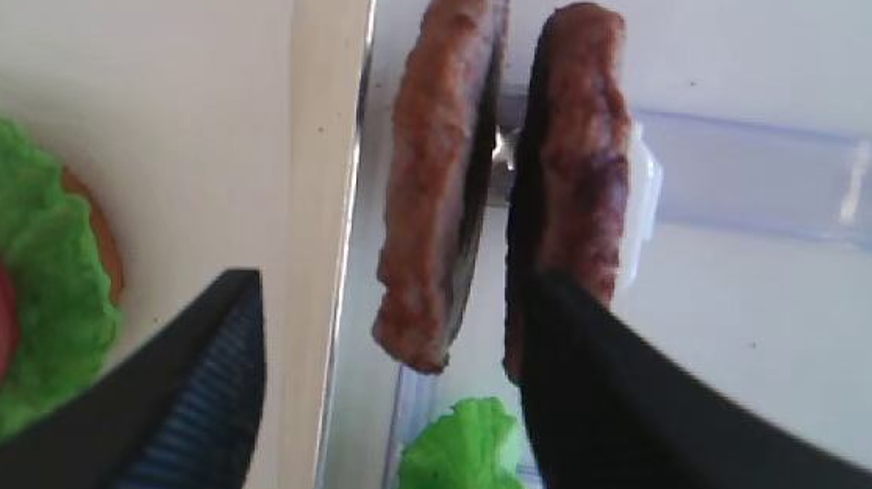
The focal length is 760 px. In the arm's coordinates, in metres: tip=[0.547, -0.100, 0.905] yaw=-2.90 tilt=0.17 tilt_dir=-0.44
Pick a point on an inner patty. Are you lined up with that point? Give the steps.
Inner patty: at (438, 178)
Where the gripper would land: (410, 255)
Error right in the picture ~ 0.005 m
Error up in the picture ~ 0.016 m
Picture right, in the arm's axes = (cos(yaw), sin(yaw)) = (cos(-2.90), sin(-2.90)) = (-0.971, -0.239)
Picture up, in the arm's axes = (-sin(yaw), cos(yaw)) = (0.239, -0.971)
Move = error right * picture right + error up * picture up = 0.005 * (-0.971, -0.239) + 0.016 * (0.239, -0.971) = (-0.001, -0.017) m
Goal = tip + move = (0.547, -0.100) + (-0.001, -0.017) = (0.546, -0.117) m
Length of the move = sqrt((-0.001)**2 + (-0.017)**2) = 0.017 m
Lined up (within 0.02 m)? 0.017 < 0.02, so yes
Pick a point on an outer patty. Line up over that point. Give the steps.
Outer patty: at (577, 172)
Where the gripper would land: (410, 255)
Error right in the picture ~ 0.030 m
Error up in the picture ~ 0.019 m
Picture right, in the arm's axes = (cos(yaw), sin(yaw)) = (cos(-2.90), sin(-2.90)) = (-0.971, -0.239)
Picture up, in the arm's axes = (-sin(yaw), cos(yaw)) = (0.239, -0.971)
Move = error right * picture right + error up * picture up = 0.030 * (-0.971, -0.239) + 0.019 * (0.239, -0.971) = (-0.025, -0.026) m
Goal = tip + move = (0.547, -0.100) + (-0.025, -0.026) = (0.522, -0.126) m
Length of the move = sqrt((-0.025)**2 + (-0.026)**2) = 0.036 m
Lined up before the move (within 0.02 m)? 0.036 >= 0.02, so no
